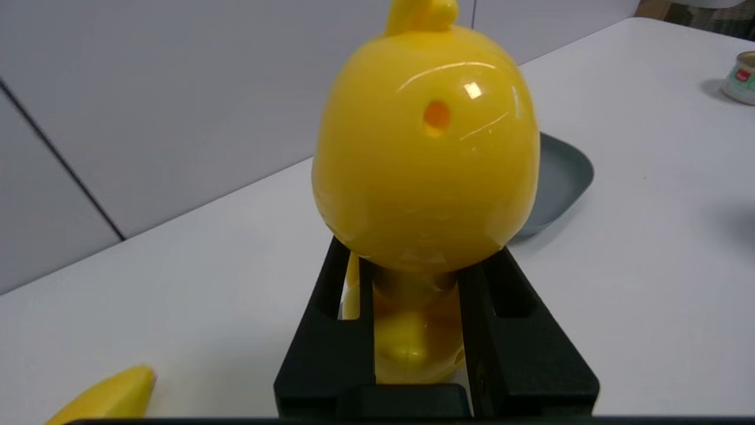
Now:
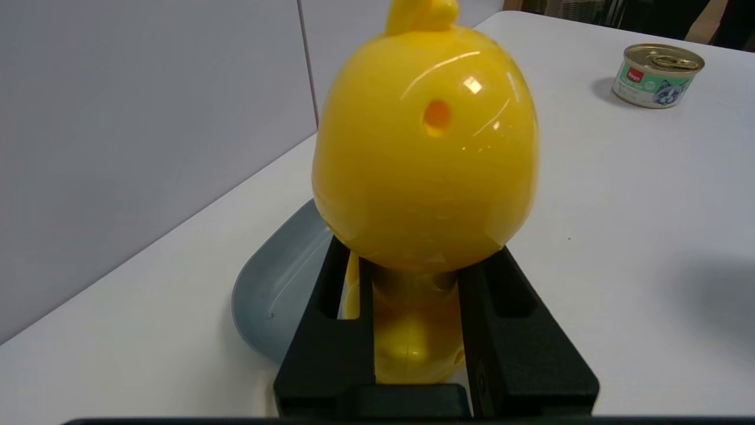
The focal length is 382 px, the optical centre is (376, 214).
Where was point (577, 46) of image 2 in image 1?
[697, 52]
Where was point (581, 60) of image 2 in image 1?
[697, 64]
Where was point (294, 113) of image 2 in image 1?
hidden
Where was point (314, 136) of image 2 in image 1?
hidden
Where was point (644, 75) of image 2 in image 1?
[750, 76]
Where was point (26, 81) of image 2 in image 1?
[327, 24]
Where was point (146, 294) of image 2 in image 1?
hidden
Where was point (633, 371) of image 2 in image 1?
[668, 254]
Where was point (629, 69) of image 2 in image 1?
[737, 71]
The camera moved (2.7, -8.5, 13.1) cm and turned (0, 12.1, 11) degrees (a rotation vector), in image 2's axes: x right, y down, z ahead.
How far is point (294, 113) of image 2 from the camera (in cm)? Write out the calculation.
Match in image 1: hidden, so can't triangulate
Depth ≈ 32.9 cm
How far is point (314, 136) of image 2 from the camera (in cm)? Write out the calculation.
Match in image 1: hidden, so can't triangulate
Depth ≈ 35.7 cm
